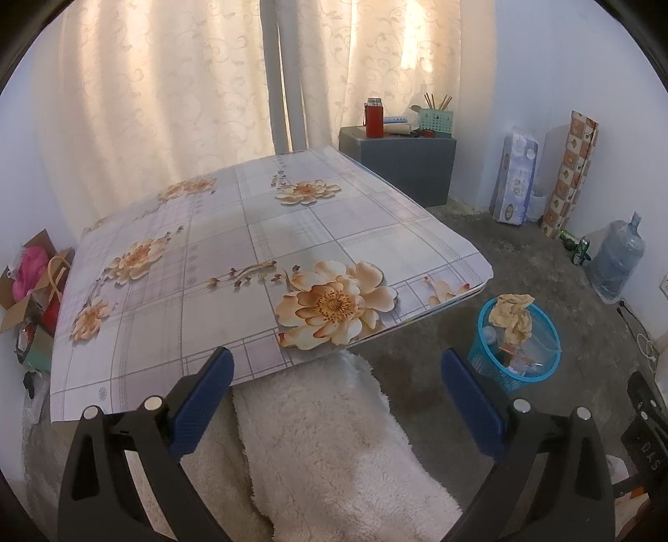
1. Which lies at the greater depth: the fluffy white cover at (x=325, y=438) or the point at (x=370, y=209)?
point at (x=370, y=209)
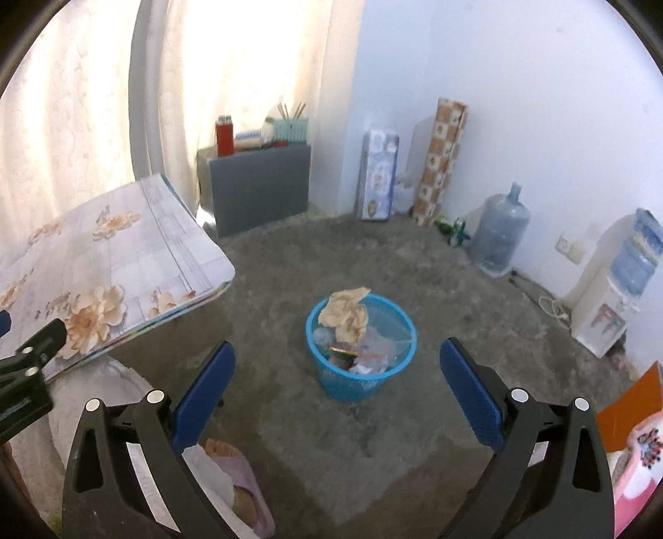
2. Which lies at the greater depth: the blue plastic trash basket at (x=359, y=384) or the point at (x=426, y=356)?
point at (x=426, y=356)
